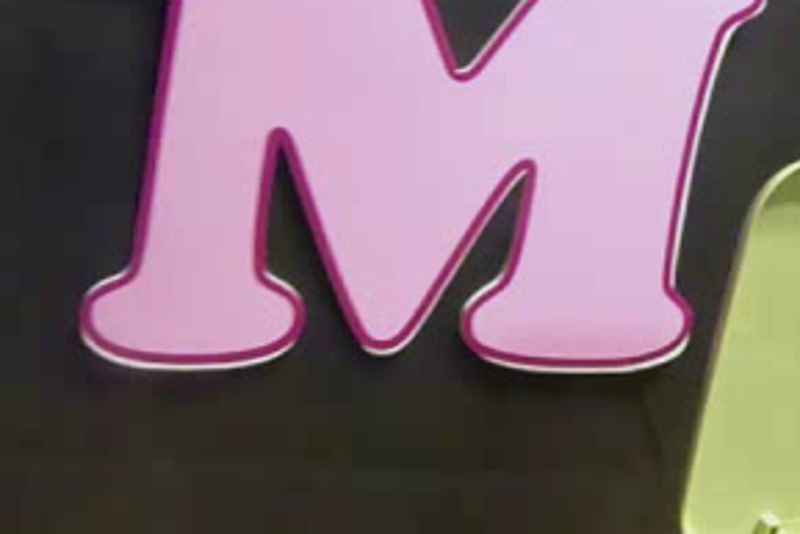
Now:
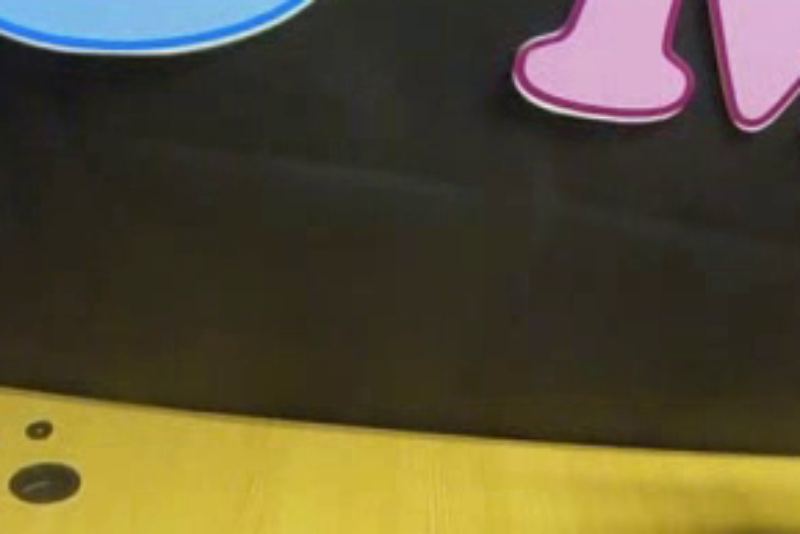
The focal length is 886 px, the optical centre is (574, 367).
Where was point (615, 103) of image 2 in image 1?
[212, 348]
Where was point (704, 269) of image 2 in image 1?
[369, 502]
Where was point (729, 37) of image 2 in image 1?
[336, 244]
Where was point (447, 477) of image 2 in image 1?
out of view
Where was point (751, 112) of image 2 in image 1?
[381, 332]
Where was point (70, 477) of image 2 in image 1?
out of view
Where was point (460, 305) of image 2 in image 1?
out of view
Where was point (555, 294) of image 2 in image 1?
out of view
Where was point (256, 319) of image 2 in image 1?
out of view
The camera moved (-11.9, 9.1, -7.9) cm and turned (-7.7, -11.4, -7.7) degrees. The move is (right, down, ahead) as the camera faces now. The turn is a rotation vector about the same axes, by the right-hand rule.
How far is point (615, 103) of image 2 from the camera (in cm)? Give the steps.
Match in image 1: (212, 348)
Lens distortion: too large to triangulate
Depth by eye ~ 54.6 cm
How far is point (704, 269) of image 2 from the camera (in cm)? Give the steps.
Match in image 1: (369, 502)
Lens distortion: too large to triangulate
Depth by eye ~ 63.6 cm
